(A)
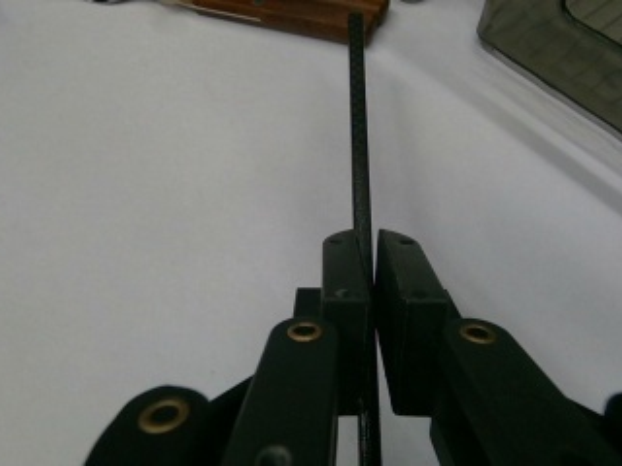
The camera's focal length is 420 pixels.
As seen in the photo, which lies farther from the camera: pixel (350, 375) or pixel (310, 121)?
I think pixel (310, 121).
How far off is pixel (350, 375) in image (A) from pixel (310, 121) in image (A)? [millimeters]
Estimated: 136mm.
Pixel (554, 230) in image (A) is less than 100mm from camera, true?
Nope
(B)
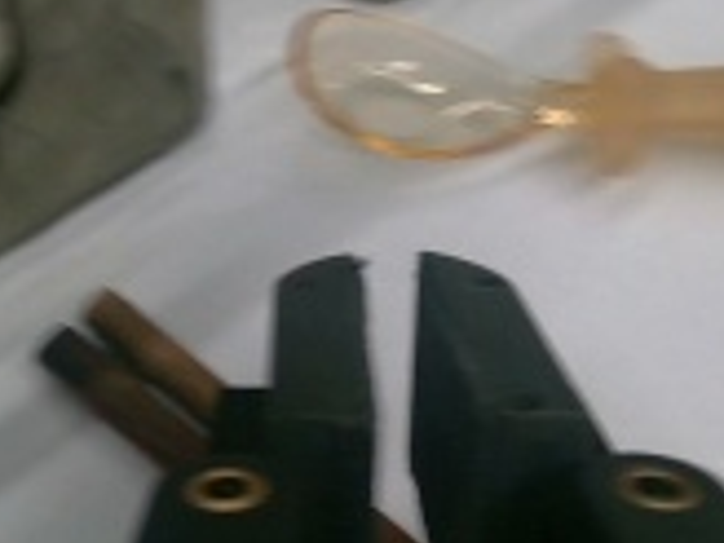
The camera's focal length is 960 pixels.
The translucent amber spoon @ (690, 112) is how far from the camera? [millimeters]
Somewhere near 161mm.
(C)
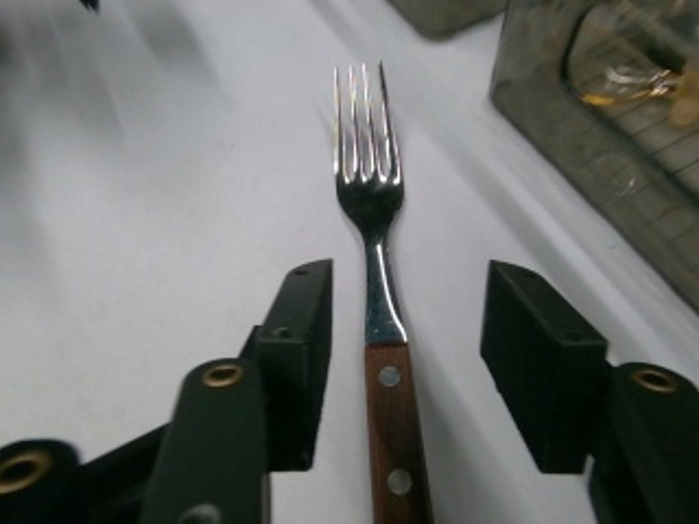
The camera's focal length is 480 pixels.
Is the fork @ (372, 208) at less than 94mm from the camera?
Nope
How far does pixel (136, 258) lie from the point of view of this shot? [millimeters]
Pixel (136, 258) sits about 169mm away.
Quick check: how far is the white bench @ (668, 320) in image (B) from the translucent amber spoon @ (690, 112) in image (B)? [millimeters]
Somewhere around 35mm.
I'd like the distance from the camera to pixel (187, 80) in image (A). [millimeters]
About 208mm from the camera.
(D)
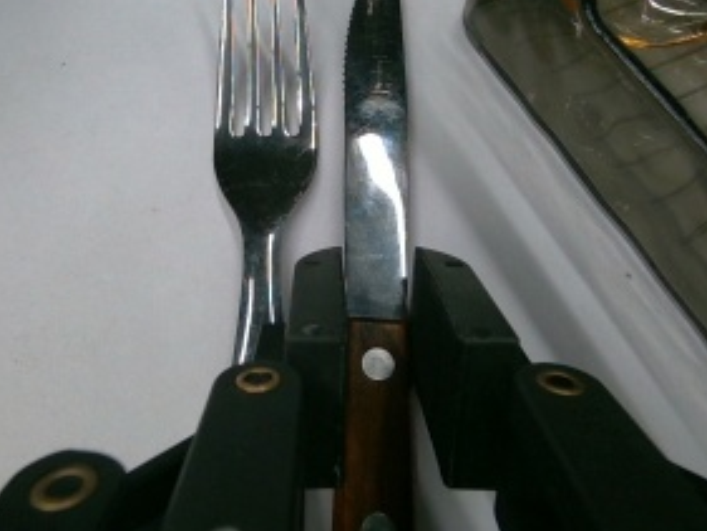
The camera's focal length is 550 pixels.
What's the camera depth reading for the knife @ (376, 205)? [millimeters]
Depth: 98mm.
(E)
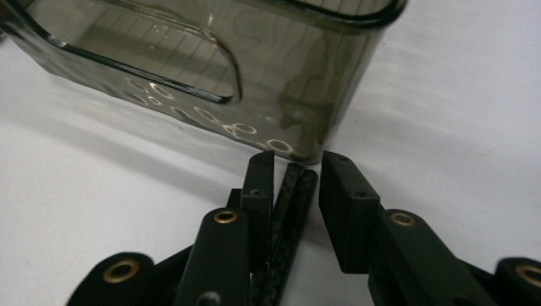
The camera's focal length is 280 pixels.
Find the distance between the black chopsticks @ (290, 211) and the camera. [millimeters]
It's 94mm away.
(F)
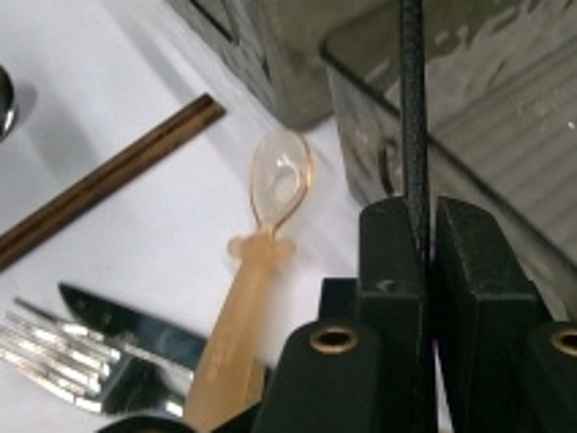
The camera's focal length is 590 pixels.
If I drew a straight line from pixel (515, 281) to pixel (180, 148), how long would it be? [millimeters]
Somewhere around 231mm.
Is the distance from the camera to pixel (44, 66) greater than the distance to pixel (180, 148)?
Yep
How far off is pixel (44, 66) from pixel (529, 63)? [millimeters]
~257mm
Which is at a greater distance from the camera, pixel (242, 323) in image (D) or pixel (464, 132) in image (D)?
Pixel (464, 132) in image (D), it's more distant.
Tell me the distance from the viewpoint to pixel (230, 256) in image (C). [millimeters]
Close to 165mm.
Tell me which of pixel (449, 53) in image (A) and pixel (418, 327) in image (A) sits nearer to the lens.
Should be pixel (418, 327) in image (A).
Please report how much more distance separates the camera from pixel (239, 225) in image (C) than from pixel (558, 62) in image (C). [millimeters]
The gap is 29mm.
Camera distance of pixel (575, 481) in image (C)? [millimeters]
Depth: 122mm.
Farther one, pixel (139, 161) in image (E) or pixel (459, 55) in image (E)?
Pixel (459, 55) in image (E).
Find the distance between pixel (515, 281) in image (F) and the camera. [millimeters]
I'd say 72mm.
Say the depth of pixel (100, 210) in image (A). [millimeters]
It's about 176mm away.
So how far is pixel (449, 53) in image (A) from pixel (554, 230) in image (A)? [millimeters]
That's roughly 100mm.
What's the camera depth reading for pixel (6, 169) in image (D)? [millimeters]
Looks like 123mm.
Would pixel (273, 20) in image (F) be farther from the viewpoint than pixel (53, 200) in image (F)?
Nope
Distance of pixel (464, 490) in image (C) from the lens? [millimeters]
124mm or so.
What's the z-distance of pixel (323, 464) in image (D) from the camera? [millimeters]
About 74mm.
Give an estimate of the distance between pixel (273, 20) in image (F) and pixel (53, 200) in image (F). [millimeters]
Roughly 129mm.
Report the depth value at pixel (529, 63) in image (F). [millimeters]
Close to 271mm.
